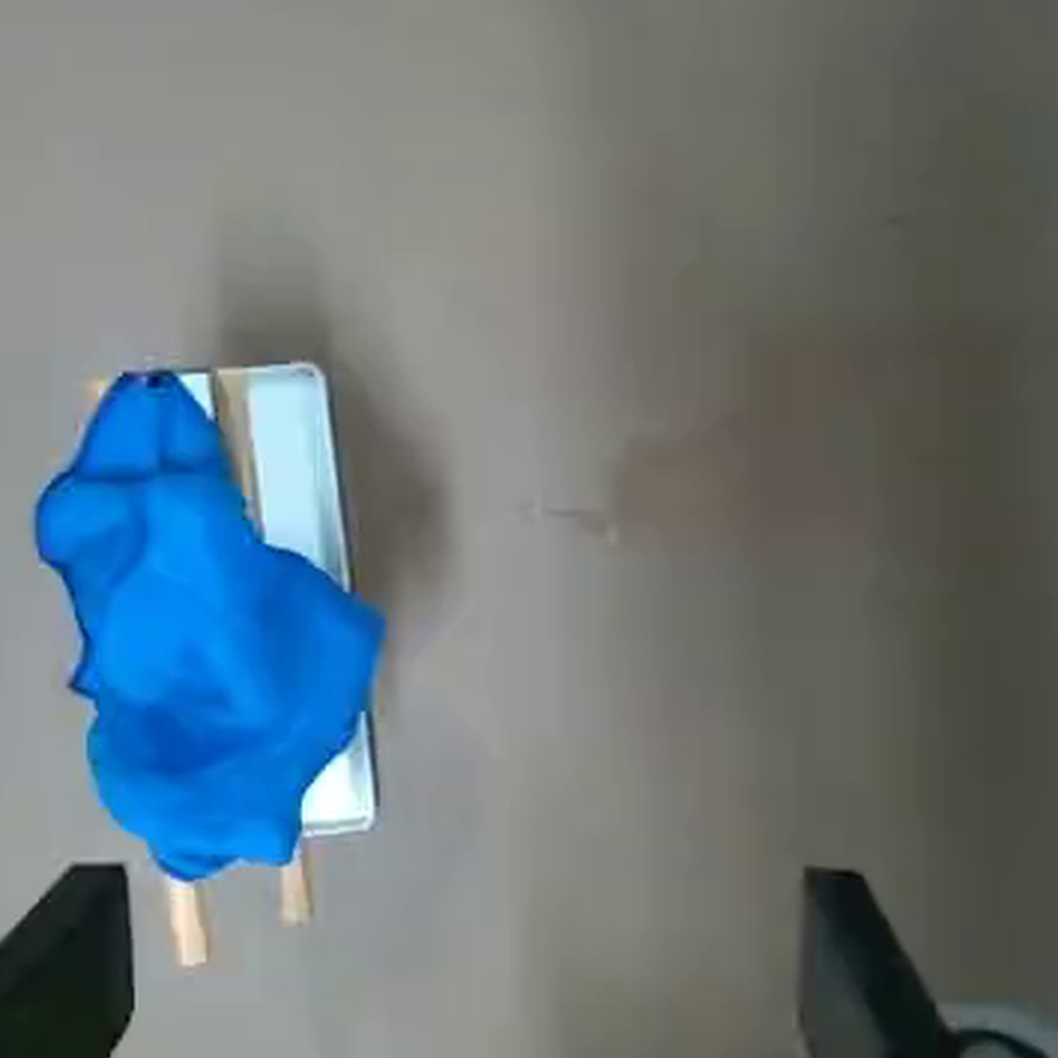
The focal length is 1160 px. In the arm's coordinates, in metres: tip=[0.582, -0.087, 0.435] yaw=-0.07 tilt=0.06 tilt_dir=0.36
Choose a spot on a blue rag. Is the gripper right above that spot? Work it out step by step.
Blue rag: pixel (225, 661)
Spot straight below the gripper: (483, 526)
Error right in the picture ≈ -0.096 m
Error up in the picture ≈ -0.033 m
Picture right, in the arm's axes = (cos(yaw), sin(yaw)) = (cos(-0.07), sin(-0.07)) = (0.998, -0.070)
Picture up, in the arm's axes = (-sin(yaw), cos(yaw)) = (0.070, 0.998)
Move = error right × picture right + error up × picture up = -0.096 × (0.998, -0.070) + (-0.033) × (0.070, 0.998) = (-0.098, -0.026) m
Goal = tip + move = (0.582, -0.087) + (-0.098, -0.026) = (0.484, -0.113) m
Length of the move = √((-0.098)² + (-0.026)²) = 0.101 m
Lined up (within 0.02 m)? 0.101 ≥ 0.02, so no
